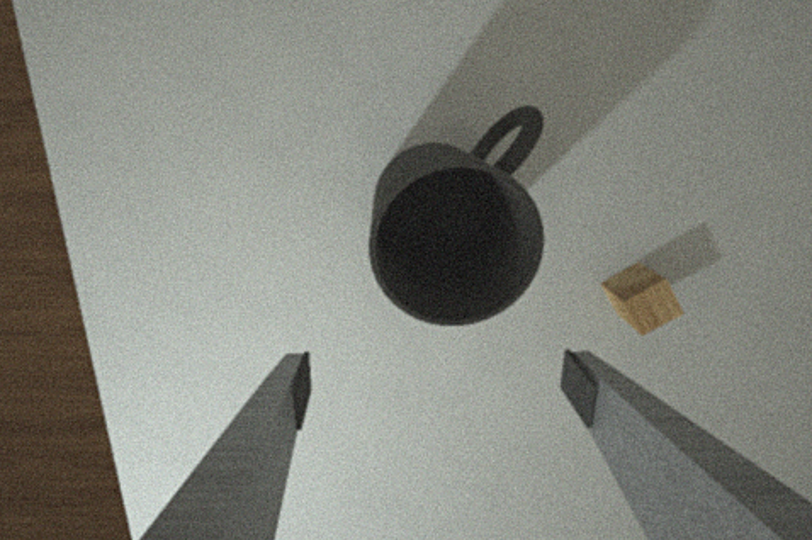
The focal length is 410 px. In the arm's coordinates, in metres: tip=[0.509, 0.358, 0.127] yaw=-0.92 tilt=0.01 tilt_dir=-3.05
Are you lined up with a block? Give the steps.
Block: pixel (642, 298)
Going straight down, the gripper lands at: (403, 206)
Gap right in the image: about 0.158 m
Gap up in the image: about -0.057 m
Image right, in the arm's axes = (cos(yaw), sin(yaw)) = (cos(-0.92), sin(-0.92)) = (0.606, -0.796)
Image up, in the arm's axes = (-sin(yaw), cos(yaw)) = (0.796, 0.606)
Move = gap right * image right + gap up * image up = 0.158 * (0.606, -0.796) + (-0.057) * (0.796, 0.606) = (0.050, -0.160) m
Target = tip + move = (0.509, 0.358) + (0.050, -0.160) = (0.559, 0.198) m
Distance to move = sqrt(0.050^2 + (-0.160)^2) = 0.168 m
Lined up (within 0.02 m)? 0.168 >= 0.02, so no
